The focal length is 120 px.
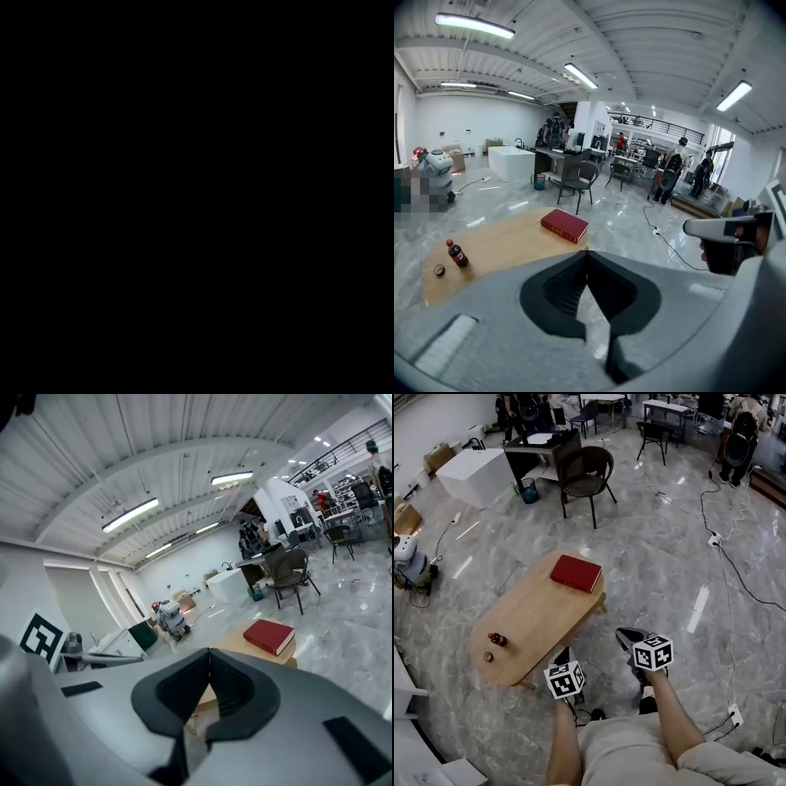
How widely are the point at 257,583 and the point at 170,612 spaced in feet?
5.673

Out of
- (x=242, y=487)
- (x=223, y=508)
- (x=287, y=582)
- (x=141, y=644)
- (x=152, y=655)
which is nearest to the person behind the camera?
(x=287, y=582)

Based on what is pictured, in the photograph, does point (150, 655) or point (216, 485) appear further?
point (216, 485)

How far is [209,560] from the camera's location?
16.643 ft

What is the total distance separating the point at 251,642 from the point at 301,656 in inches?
22.94

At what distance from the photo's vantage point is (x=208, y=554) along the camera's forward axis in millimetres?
5055

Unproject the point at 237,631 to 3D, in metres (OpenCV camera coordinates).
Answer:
(0.308, 0.322, 0.867)

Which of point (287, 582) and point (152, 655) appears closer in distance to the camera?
point (287, 582)

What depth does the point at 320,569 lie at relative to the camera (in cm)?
158.3

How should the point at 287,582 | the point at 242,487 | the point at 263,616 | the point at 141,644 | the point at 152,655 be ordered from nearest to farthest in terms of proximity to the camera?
the point at 287,582 → the point at 263,616 → the point at 152,655 → the point at 141,644 → the point at 242,487

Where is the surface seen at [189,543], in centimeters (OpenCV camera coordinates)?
(-29.8, -197.2, 500.9)

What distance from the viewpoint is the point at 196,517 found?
430.0cm

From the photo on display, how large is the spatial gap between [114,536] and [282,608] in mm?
4052

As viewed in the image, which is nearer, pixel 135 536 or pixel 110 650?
pixel 110 650

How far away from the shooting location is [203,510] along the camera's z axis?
403.9cm

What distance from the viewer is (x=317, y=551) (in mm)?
2258

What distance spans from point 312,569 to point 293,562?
3.666ft

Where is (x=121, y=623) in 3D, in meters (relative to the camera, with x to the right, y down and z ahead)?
(-2.057, 0.908, 3.072)

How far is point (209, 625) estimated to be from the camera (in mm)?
2252

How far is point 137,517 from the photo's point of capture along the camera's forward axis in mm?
2677

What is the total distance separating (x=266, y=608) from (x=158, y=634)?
2.805 metres

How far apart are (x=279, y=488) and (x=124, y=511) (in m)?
5.562

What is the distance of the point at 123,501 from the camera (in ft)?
6.152
